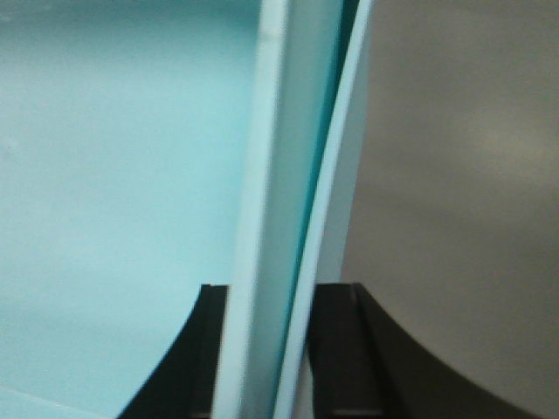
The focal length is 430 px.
Input: What's the as-the-crow-flies distance from the spot at pixel 367,309 to the blue bin seen at 114,175 in centimetres? Digits only.
Output: 15.5
Input: Depth to the spot at pixel 367,309, please. Report lengths in centimetres. Digits only.
Output: 10.0
Input: The spot at pixel 3,151 to the spot at pixel 336,295, how far in centimetres? Digits only.
Output: 19.7
Input: How far are the spot at pixel 283,31 and the spot at pixel 168,213 from each other in centimetres? Digits only.
Output: 13.8
Input: Which one is more in the foreground, the spot at pixel 69,285 or the spot at pixel 283,31?
Output: spot at pixel 283,31
